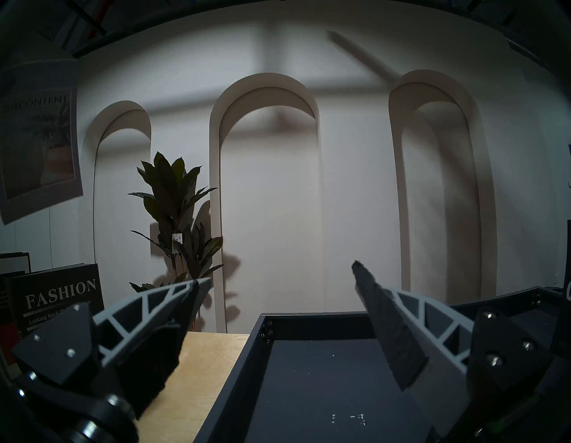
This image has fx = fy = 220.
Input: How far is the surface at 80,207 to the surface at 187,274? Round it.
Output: It comes to 4 feet.
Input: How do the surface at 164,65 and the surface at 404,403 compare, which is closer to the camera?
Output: Pretty sure it's the surface at 404,403.
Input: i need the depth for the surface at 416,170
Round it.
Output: The surface at 416,170 sits about 5 feet away.
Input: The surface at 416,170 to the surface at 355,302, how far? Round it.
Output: 4 feet
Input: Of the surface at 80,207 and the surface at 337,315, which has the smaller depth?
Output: The surface at 337,315 sits closer.
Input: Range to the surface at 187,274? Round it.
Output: Estimated at 5 feet.
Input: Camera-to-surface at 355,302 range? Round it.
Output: The depth is 5 feet.
